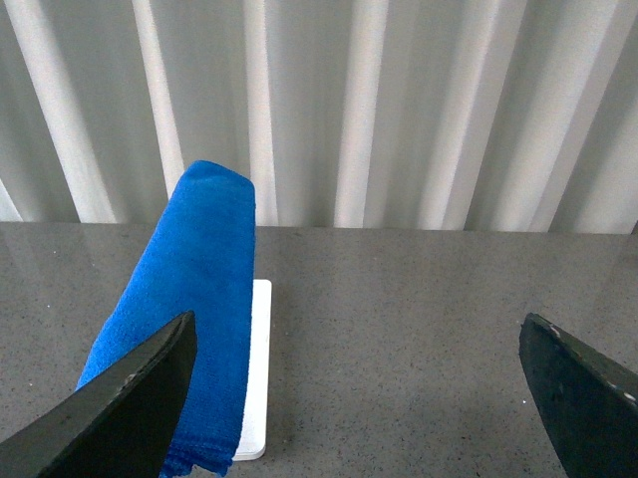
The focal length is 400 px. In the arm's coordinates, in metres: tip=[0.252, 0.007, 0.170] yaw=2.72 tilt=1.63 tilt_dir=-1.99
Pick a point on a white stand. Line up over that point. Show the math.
White stand: at (258, 368)
Spot straight below the gripper: below the picture
Error right in the picture ~ -0.066 m
Error up in the picture ~ 0.241 m
Picture right, in the arm's axes = (cos(yaw), sin(yaw)) = (cos(2.72), sin(2.72)) = (-0.912, 0.409)
Picture up, in the arm's axes = (-sin(yaw), cos(yaw)) = (-0.409, -0.912)
Move = error right * picture right + error up * picture up = -0.066 * (-0.912, 0.409) + 0.241 * (-0.409, -0.912) = (-0.038, -0.247) m
Target = tip + move = (0.252, 0.007) + (-0.038, -0.247) = (0.214, -0.240) m
Length of the move = sqrt((-0.038)**2 + (-0.247)**2) = 0.250 m
Lined up before moving (within 0.02 m)? 0.250 >= 0.02, so no
